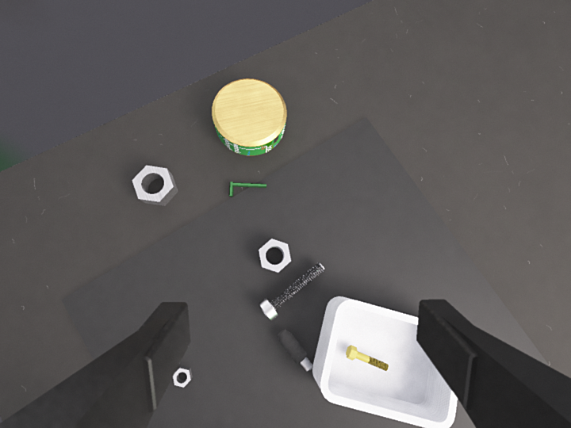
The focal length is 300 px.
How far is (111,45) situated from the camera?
1.118 metres

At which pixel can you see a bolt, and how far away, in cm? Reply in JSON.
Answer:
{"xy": [289, 291], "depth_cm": 31.7}

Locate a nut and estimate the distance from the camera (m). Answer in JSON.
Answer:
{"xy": [274, 245], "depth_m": 0.323}

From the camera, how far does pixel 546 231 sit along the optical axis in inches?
14.80

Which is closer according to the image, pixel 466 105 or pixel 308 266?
pixel 308 266

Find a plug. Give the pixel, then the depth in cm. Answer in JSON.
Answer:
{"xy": [294, 349], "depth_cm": 30.6}

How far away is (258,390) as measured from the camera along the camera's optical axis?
309mm

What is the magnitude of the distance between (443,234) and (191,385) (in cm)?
33.3

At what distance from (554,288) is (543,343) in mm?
68

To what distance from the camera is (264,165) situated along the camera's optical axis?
0.360 meters

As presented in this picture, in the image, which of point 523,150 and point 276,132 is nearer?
point 276,132

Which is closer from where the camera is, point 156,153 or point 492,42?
point 156,153

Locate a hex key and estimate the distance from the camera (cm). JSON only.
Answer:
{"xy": [243, 185], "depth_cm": 34.6}

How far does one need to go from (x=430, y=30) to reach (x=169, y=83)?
96.8cm

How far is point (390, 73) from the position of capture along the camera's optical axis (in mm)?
401

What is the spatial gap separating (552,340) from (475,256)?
129mm

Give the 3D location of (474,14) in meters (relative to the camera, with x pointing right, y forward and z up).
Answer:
(0.278, 0.434, 0.293)

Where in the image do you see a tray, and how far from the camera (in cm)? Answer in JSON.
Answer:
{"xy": [373, 385], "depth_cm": 31.7}

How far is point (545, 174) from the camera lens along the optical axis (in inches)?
15.43

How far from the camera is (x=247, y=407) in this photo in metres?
0.305

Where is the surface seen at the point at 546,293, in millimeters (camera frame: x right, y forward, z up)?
(318, 360, -97)

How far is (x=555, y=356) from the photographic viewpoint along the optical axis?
346mm
